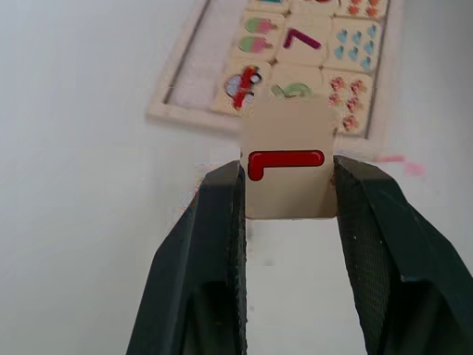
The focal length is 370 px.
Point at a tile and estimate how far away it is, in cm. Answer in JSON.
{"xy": [356, 39], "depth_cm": 20.2}
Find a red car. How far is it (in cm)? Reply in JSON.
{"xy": [238, 86], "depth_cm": 19.9}
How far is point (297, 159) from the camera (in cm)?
9.8
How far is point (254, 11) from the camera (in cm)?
22.2
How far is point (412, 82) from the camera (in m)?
0.19
